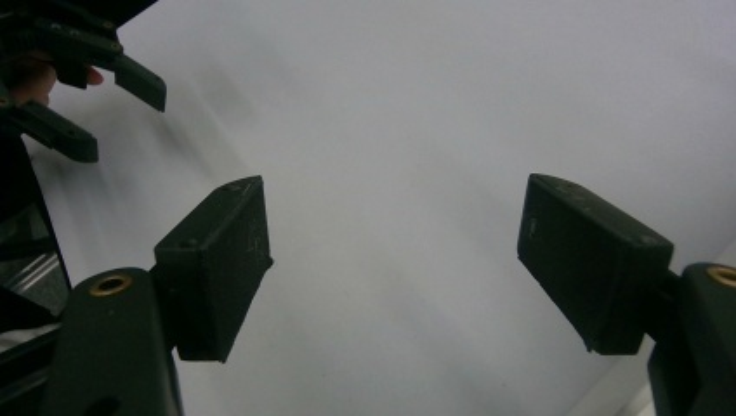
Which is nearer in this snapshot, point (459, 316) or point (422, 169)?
point (459, 316)

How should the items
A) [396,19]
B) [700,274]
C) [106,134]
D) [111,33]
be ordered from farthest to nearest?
1. [106,134]
2. [396,19]
3. [111,33]
4. [700,274]

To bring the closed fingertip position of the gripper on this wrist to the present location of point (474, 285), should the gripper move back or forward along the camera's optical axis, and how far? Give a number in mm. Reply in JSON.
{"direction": "forward", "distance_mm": 94}

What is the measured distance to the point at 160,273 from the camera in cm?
7.1

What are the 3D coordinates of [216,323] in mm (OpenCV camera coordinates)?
(-30, 23, 75)

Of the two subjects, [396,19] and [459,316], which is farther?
[396,19]

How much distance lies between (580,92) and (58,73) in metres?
0.367

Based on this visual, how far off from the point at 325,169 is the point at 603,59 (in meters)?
0.202

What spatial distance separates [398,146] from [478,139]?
0.175ft

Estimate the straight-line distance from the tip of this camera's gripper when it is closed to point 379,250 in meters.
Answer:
0.120

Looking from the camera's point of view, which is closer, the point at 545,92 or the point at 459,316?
the point at 459,316

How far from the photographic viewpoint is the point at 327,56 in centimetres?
32.6

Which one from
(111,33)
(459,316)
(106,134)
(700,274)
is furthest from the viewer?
(106,134)

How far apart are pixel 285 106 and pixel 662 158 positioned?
0.855 feet

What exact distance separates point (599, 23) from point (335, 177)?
21.6 centimetres

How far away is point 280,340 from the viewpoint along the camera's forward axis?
222 millimetres

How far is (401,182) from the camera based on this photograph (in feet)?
0.815

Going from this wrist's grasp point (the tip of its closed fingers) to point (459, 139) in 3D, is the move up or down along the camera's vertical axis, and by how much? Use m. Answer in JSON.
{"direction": "up", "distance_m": 0.055}

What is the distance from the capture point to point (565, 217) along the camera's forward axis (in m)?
0.086

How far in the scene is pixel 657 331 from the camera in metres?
0.072

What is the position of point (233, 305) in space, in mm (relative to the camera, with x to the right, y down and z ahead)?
(-29, 21, 82)

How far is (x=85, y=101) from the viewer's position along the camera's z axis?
40.0 cm

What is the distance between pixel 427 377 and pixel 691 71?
242mm

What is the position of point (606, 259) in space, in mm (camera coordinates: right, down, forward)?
(48, 10, 74)

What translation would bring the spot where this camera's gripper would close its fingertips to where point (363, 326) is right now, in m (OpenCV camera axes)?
(-0.011, 0.058, 0.100)

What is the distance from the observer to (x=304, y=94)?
0.312 m

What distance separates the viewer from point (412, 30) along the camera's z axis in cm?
31.3
